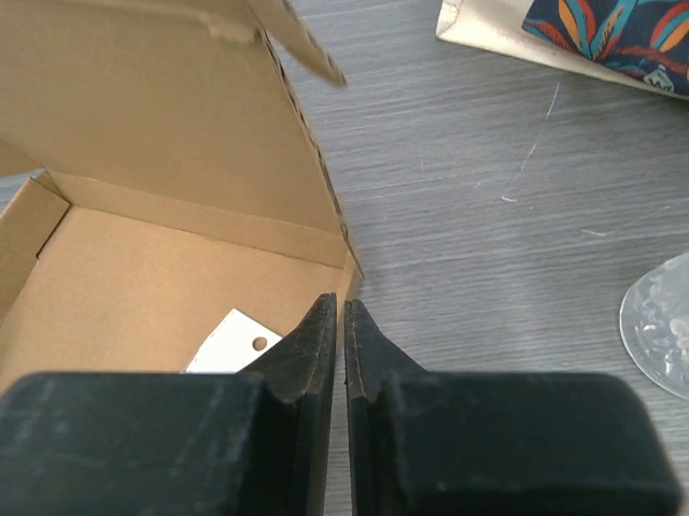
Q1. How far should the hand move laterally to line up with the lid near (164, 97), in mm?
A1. Looks like 57 millimetres left.

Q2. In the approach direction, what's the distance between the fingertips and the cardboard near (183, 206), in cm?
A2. Estimated 8.9 centimetres.

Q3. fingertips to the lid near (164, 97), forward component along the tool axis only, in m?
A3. Close to 0.045 metres.

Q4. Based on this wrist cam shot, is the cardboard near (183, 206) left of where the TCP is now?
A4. Yes.

